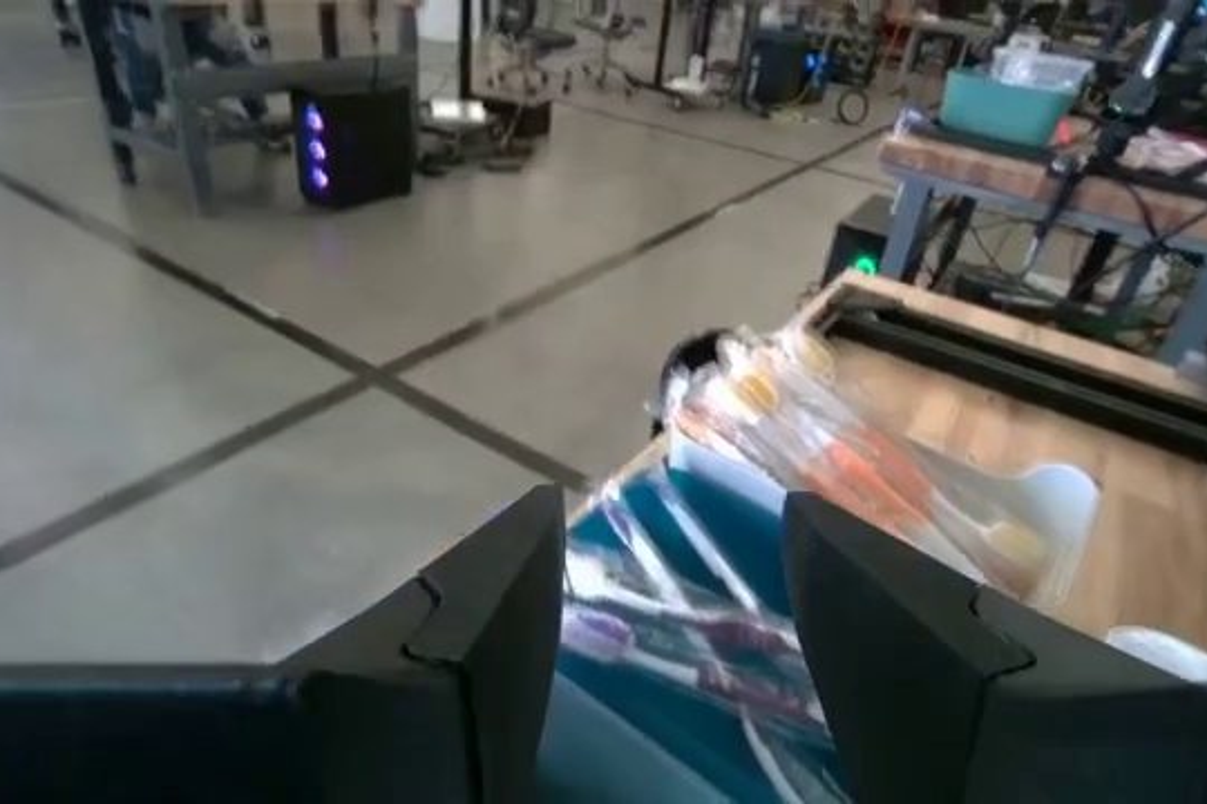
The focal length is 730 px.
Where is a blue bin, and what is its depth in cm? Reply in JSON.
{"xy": [993, 110], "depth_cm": 154.4}
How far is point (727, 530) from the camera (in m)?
0.345
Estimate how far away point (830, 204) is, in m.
3.967
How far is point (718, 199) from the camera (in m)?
3.854
